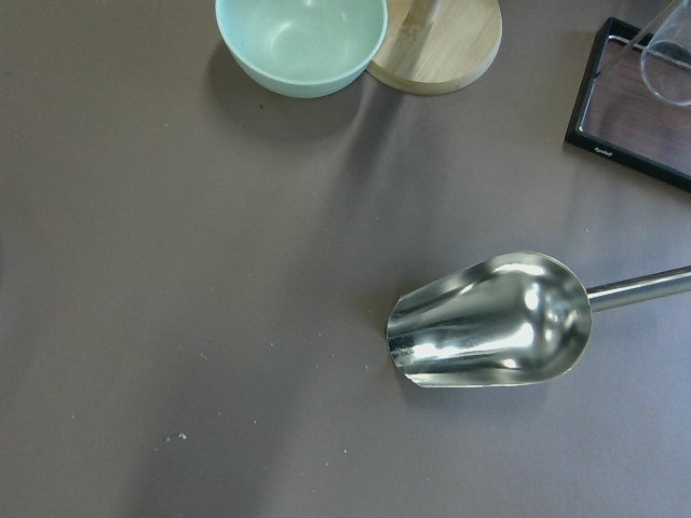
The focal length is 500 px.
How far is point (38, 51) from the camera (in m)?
0.419
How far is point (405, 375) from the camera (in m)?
0.376
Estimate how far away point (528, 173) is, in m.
0.434
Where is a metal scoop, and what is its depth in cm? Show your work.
Position in the image: (507, 321)
Edges: (536, 252), (541, 381)
Apparent size = √((541 − 536)² + (381 − 252)²) = 129 px
True size ≈ 9.5 cm
Depth = focal length × true size / apparent size = 500 × 9.5 / 129 = 36.8 cm
